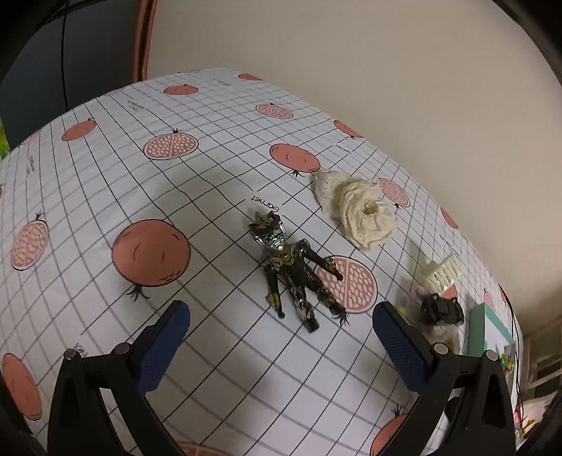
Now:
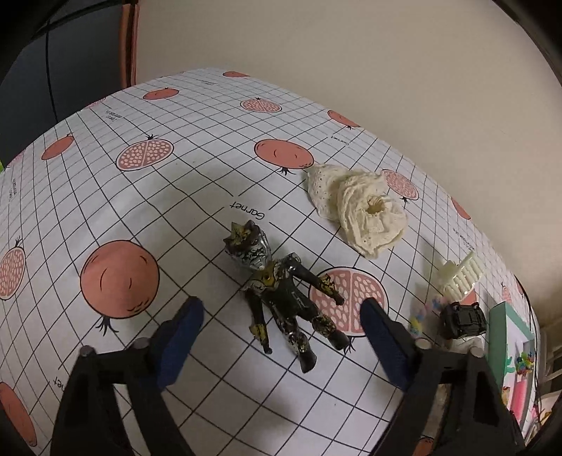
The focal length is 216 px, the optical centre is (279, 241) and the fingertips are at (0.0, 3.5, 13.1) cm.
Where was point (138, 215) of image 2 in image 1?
[169, 199]
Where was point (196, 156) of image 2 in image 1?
[219, 153]
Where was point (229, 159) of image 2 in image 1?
[248, 159]
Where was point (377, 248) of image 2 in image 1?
[369, 243]
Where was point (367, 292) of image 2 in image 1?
[360, 278]
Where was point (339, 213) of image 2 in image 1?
[341, 211]
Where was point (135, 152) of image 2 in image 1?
[162, 143]
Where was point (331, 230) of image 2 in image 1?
[332, 225]
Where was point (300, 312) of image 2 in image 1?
[309, 284]
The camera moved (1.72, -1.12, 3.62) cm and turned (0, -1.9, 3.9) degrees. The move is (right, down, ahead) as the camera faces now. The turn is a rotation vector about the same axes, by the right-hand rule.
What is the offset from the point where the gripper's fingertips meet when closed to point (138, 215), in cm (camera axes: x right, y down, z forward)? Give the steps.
In image 1: (169, 199)
Lens distortion: too large to triangulate
Depth by eye ≈ 15.4 cm
Right of the camera ≈ -12.0 cm
Down from the camera ≈ -2.2 cm
Offset = (right, down, depth) − fingertips = (-12.0, -2.2, 15.4) − (0.0, 3.5, 13.1) = (-12.0, -5.7, 2.3) cm
Would the fingertips close on that exact spot? no
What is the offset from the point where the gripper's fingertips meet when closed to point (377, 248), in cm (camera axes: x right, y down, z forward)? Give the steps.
In image 1: (369, 243)
Lens distortion: too large to triangulate
Depth by eye ≈ 17.2 cm
Right of the camera ≈ 8.3 cm
Down from the camera ≈ 0.6 cm
Offset = (right, down, depth) − fingertips = (8.3, 0.6, 17.2) − (0.0, 3.5, 13.1) = (8.3, -2.9, 4.1) cm
Would the fingertips close on that exact spot? no
